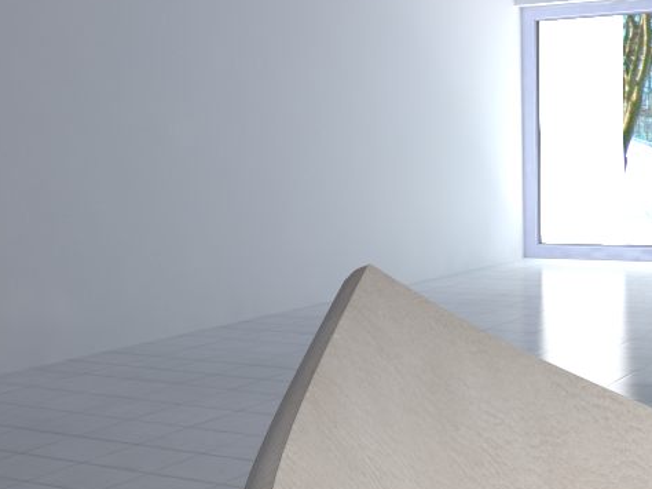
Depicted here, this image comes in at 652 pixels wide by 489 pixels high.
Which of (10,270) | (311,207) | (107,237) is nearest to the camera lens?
(10,270)

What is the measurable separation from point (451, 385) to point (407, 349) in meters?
0.07

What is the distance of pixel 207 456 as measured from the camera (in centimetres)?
363

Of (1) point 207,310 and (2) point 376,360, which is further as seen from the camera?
(1) point 207,310

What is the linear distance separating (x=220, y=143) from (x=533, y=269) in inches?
132

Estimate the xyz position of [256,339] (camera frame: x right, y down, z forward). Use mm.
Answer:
(-331, 452, 5848)

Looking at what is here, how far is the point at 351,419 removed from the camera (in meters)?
1.34

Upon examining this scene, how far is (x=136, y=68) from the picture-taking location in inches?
226

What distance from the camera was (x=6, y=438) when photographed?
12.9ft

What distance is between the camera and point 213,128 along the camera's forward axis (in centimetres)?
626

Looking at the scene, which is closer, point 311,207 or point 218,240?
point 218,240

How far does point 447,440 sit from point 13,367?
13.1ft

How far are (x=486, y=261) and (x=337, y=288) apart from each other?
7.10 ft

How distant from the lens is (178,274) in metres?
6.04

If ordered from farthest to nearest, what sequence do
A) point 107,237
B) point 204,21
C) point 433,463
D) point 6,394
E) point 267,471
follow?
point 204,21 → point 107,237 → point 6,394 → point 433,463 → point 267,471

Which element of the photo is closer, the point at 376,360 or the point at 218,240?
the point at 376,360

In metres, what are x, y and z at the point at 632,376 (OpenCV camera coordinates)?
(1.18, 0.51, 4.73)

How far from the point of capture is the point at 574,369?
490 cm

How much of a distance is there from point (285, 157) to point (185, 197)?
0.93m

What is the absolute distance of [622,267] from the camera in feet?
29.0

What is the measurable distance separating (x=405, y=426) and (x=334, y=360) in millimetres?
115

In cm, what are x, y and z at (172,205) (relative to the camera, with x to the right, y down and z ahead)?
(-75, -19, 599)

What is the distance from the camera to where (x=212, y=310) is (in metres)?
6.29
